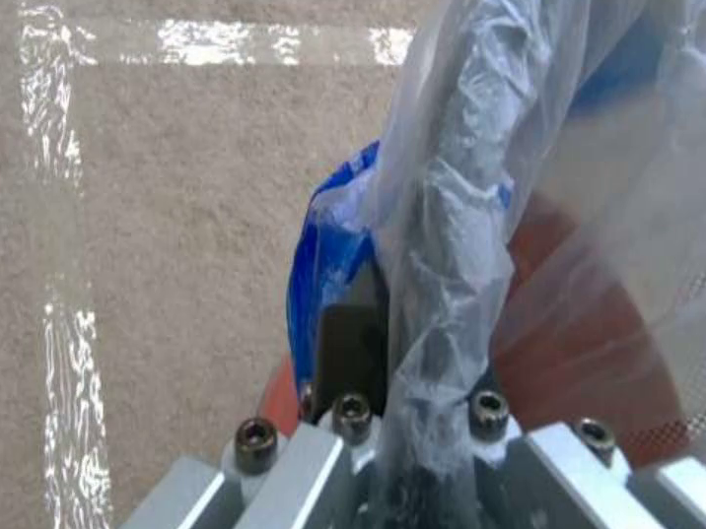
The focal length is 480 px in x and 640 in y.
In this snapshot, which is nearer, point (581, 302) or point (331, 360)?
point (331, 360)

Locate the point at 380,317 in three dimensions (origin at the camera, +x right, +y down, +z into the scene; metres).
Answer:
(0.007, 0.010, 0.117)

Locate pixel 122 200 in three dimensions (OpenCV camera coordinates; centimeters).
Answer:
(-19.8, -4.1, 41.8)

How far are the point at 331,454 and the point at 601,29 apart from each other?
0.12 m

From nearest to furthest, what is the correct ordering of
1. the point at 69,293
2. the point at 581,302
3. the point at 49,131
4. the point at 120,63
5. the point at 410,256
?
1. the point at 410,256
2. the point at 581,302
3. the point at 69,293
4. the point at 49,131
5. the point at 120,63

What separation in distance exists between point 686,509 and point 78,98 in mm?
489

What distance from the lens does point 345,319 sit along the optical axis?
0.12m

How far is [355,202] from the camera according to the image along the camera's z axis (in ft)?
0.52

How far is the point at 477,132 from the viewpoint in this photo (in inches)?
4.05

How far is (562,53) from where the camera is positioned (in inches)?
4.69

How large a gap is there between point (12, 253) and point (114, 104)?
135 millimetres

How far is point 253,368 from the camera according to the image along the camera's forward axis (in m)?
0.41

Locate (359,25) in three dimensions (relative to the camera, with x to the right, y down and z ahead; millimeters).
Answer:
(8, -214, 590)

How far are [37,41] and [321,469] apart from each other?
49.1 centimetres

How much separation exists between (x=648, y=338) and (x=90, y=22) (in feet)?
1.64

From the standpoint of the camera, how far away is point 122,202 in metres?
0.42

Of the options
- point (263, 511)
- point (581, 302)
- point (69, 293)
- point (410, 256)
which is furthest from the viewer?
point (69, 293)

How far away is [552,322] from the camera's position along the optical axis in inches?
7.84

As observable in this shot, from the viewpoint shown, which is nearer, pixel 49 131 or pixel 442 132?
pixel 442 132

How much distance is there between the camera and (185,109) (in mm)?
469

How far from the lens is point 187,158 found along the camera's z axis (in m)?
0.45

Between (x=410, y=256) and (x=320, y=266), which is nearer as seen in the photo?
(x=410, y=256)

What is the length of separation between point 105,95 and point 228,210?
0.14 metres
